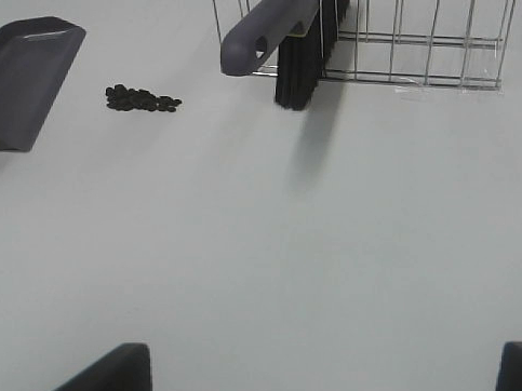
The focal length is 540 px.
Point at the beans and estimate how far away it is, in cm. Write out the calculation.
Position in the image: (142, 100)
Edge pixels: (106, 97), (179, 99)
Apparent size = √((179 − 106)² + (99 − 97)²) = 73 px
Physical size ≈ 7.7 cm
Depth = focal length × physical size ÷ apparent size = 540 × 7.7 ÷ 73 = 57.0 cm
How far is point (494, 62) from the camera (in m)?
0.593
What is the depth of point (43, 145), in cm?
52.5
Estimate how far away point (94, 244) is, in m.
0.445
